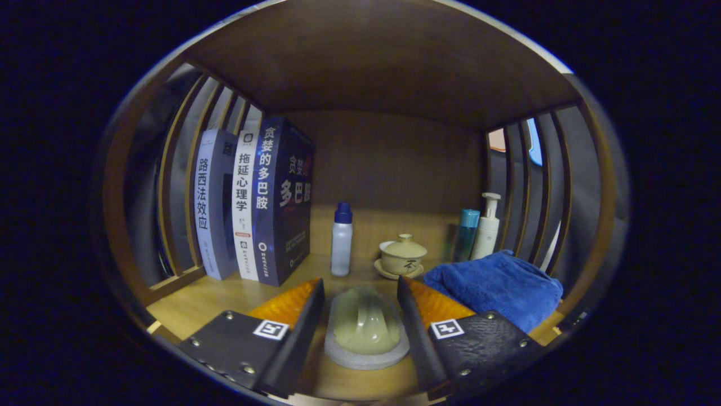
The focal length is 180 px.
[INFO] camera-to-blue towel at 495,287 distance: 0.15 meters
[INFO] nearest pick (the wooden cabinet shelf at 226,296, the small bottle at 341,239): The wooden cabinet shelf
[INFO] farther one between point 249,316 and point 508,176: Point 508,176
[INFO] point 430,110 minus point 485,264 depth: 0.09 meters
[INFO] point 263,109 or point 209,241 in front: Point 209,241
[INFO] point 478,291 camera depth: 0.15 meters
